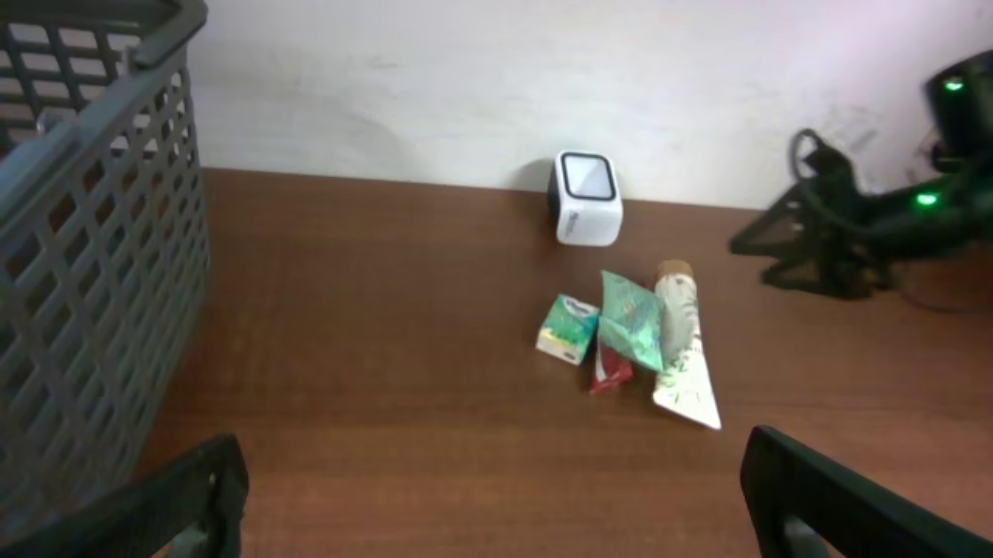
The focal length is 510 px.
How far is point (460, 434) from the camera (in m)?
0.462
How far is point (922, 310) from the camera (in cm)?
72.6
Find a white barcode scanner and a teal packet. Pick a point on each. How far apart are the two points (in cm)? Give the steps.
White barcode scanner: pixel (584, 194), depth ≈ 69.2 cm
Teal packet: pixel (632, 307), depth ≈ 54.0 cm
Offset across the image ≈ 14.9 cm
Depth offset = 69.2 - 54.0 = 15.2 cm
Straight-line distance = sqrt(offset across the image^2 + depth offset^2) = sqrt(14.9^2 + 15.2^2) = 21.3 cm
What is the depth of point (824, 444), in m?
0.516
